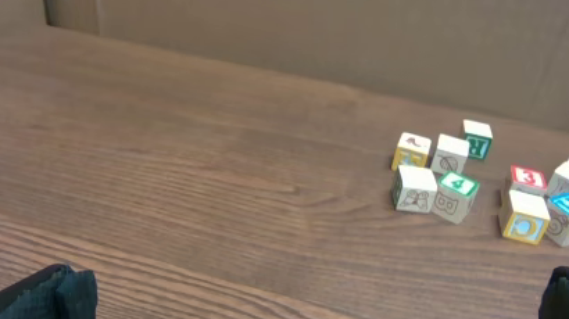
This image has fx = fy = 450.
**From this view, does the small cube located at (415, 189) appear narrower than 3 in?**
yep

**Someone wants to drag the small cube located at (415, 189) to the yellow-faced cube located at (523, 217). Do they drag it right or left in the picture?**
right

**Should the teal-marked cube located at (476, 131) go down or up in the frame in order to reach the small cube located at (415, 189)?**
down

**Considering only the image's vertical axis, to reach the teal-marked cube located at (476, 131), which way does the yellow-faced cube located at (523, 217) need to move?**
up

